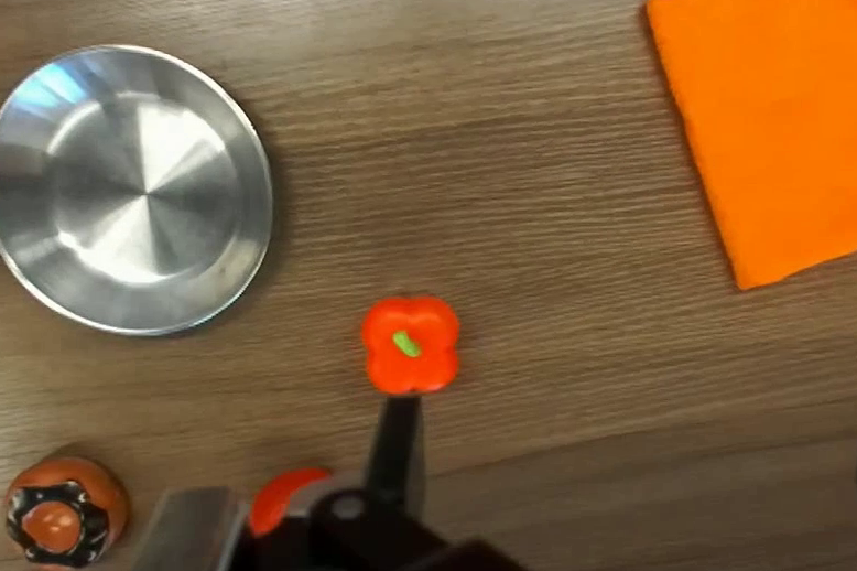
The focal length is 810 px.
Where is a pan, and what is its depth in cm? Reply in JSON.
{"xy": [128, 191], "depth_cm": 40.3}
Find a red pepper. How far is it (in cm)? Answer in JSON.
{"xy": [412, 349], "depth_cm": 36.6}
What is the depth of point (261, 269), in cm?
42.0
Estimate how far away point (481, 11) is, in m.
0.39
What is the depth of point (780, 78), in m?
0.40
